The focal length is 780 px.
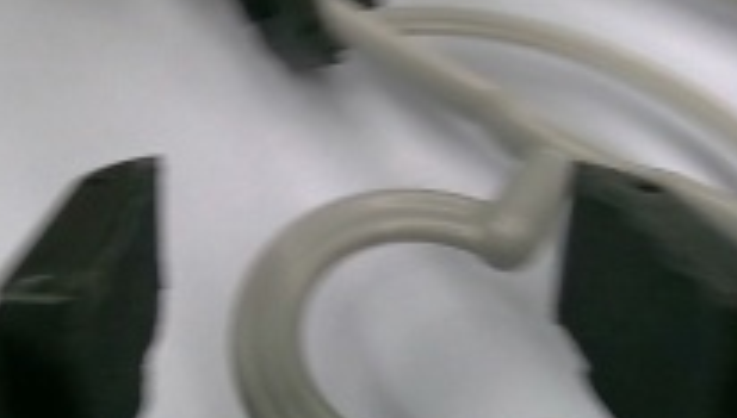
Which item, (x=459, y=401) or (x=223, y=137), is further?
(x=223, y=137)

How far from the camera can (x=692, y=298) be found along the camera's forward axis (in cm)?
7.6

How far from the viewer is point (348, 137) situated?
0.207m

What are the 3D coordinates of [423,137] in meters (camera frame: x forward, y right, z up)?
(0.207, 0.014, 0.019)

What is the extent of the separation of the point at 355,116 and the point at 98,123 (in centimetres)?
7.1

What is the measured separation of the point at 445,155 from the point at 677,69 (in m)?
0.071

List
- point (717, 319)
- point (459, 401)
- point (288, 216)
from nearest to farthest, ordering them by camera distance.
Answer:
point (717, 319) < point (459, 401) < point (288, 216)

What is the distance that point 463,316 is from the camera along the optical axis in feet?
0.602

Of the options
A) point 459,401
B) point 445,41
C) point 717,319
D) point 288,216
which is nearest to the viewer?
point 717,319

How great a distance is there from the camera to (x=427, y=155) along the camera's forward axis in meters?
0.204

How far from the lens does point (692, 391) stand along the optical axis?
7.6 centimetres

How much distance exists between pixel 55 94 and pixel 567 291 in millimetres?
163

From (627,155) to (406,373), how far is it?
0.270 feet

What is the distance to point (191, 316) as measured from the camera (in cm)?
18.1

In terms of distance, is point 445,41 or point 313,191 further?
point 445,41

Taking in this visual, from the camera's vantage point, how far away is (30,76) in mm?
214

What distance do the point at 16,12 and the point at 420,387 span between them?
0.163 m

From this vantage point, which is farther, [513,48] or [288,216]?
[513,48]

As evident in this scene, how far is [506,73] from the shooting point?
21.8 centimetres

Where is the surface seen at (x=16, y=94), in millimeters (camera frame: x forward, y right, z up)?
(211, -101, 33)

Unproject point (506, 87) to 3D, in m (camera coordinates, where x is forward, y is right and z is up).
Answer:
(0.216, 0.037, 0.034)

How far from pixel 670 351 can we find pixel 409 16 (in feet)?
0.486

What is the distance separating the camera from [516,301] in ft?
0.609
